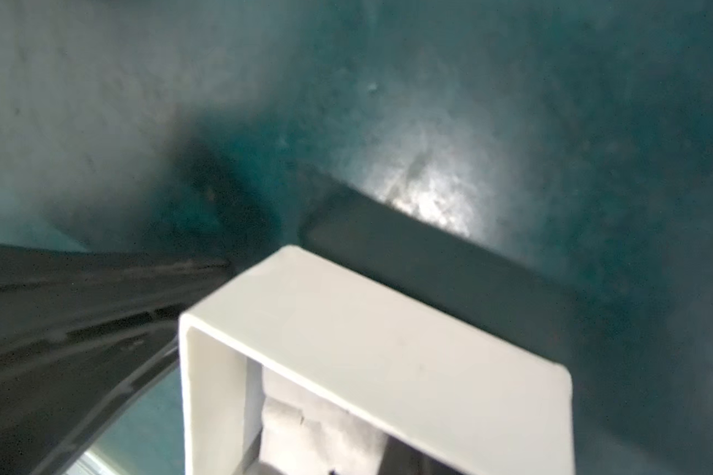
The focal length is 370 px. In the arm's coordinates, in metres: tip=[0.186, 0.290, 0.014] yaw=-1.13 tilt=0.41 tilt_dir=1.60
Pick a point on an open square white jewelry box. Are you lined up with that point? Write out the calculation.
Open square white jewelry box: pixel (389, 344)
Going straight down, the gripper lands at: (420, 409)
Error right in the image ≈ -0.002 m
Error up in the image ≈ 0.029 m
Image right, in the arm's axes = (cos(yaw), sin(yaw)) = (cos(-1.13), sin(-1.13)) = (0.427, -0.904)
Image up, in the arm's axes = (-sin(yaw), cos(yaw)) = (0.904, 0.427)
Move = error right · image right + error up · image up = -0.002 · (0.427, -0.904) + 0.029 · (0.904, 0.427) = (0.025, 0.014) m
New position = tip + move = (0.186, 0.290) + (0.025, 0.014) = (0.211, 0.304) m
Distance to move = √(0.025² + 0.014²) = 0.029 m
Lined up (within 0.02 m)? 0.029 ≥ 0.02, so no
